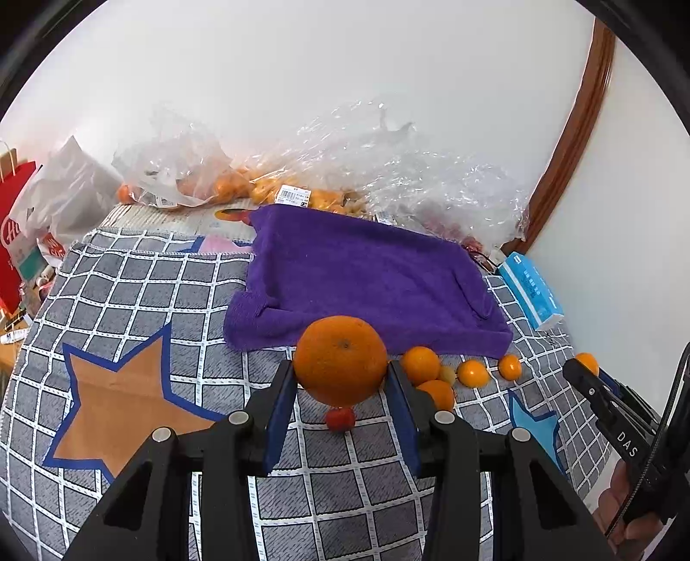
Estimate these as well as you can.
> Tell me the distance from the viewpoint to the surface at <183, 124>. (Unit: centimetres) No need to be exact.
22 cm
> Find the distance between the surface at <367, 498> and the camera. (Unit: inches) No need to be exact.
6 in
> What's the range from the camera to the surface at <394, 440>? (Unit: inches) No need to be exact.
8 in
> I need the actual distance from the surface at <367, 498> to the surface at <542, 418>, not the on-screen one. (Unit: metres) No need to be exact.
0.27 m
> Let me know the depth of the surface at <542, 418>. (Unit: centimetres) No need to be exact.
26 cm
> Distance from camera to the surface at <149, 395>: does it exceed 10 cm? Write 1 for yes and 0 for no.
1
